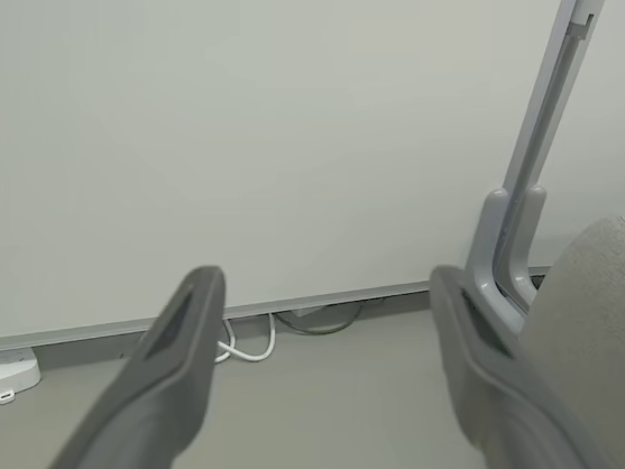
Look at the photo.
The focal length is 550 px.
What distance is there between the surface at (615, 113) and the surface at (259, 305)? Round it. 63 cm
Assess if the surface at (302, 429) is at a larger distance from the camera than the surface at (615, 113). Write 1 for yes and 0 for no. 0
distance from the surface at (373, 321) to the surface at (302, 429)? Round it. 26 cm
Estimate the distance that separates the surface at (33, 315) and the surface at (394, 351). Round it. 50 cm
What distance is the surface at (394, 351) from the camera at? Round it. 85 cm
